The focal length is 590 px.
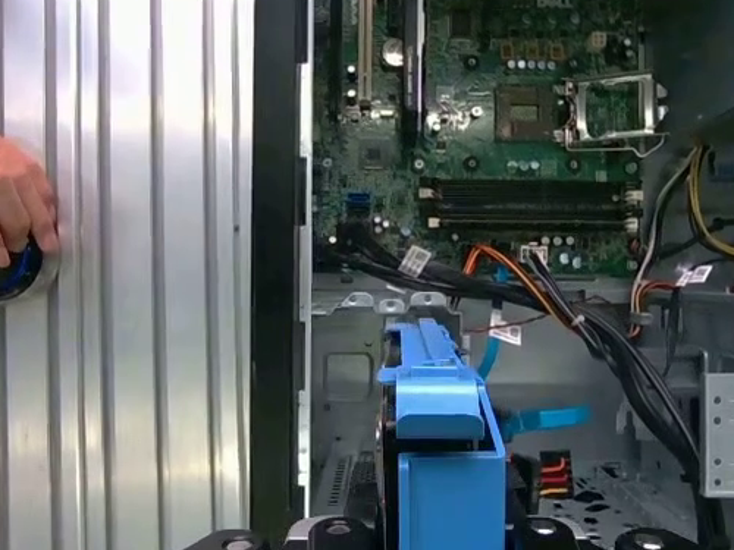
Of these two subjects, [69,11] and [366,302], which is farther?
[69,11]

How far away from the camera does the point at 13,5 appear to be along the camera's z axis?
445 mm

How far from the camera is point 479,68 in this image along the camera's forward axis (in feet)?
1.377

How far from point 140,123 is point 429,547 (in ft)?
1.366

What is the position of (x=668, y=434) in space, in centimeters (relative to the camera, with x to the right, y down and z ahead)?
(16.4, 8.7, 30.9)

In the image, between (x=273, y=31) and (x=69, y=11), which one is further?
(x=69, y=11)

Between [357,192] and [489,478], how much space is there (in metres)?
0.324

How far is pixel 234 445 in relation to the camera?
1.450 feet

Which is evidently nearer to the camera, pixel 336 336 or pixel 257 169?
pixel 257 169

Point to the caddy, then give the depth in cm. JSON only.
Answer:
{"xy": [439, 452], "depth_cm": 10.9}

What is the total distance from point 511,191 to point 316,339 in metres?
0.178

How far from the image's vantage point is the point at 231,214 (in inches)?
17.41

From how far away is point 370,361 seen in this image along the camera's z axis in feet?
1.431

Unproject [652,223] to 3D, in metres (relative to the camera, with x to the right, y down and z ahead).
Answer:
(0.207, -0.037, 0.412)

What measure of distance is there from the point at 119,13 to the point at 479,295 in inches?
13.41

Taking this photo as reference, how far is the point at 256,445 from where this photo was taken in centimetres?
26.5

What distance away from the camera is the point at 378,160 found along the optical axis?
420mm

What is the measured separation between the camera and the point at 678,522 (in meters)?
0.337
